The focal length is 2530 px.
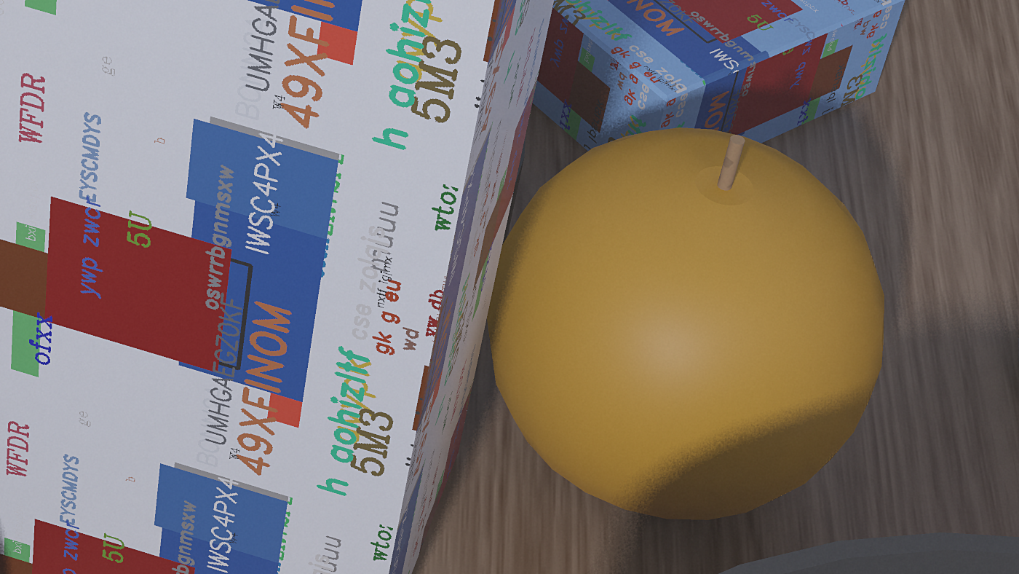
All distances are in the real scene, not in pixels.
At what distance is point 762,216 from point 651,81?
3.55 inches

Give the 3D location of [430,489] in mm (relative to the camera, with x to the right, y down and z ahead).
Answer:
(-13, 34, 429)

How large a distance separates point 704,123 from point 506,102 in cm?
16.1

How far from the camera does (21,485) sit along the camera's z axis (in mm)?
407

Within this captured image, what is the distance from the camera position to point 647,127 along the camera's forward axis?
1.689 feet

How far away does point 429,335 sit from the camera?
36.4 centimetres

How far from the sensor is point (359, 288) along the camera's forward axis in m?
0.36

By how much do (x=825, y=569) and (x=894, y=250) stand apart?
0.676 ft

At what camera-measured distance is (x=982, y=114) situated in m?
0.57

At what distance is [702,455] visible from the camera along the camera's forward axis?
42.3 centimetres

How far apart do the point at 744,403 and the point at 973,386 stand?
9.6 cm

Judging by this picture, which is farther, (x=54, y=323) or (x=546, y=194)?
(x=546, y=194)

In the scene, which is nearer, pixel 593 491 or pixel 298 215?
pixel 298 215

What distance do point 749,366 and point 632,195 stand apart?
35mm

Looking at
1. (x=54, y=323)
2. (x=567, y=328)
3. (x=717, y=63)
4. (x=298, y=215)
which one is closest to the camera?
(x=298, y=215)

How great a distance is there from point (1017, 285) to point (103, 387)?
216mm

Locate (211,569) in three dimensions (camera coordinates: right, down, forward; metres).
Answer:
(-0.048, 0.046, 0.409)

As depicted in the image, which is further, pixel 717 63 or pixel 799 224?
pixel 717 63

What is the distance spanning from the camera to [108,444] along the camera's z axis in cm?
39.6

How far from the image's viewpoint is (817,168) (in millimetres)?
542

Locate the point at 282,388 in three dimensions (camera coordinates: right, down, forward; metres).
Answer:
(-0.034, 0.015, 0.378)

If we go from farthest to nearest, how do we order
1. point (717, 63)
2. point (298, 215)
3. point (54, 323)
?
point (717, 63) → point (54, 323) → point (298, 215)

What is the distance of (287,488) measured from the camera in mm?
392
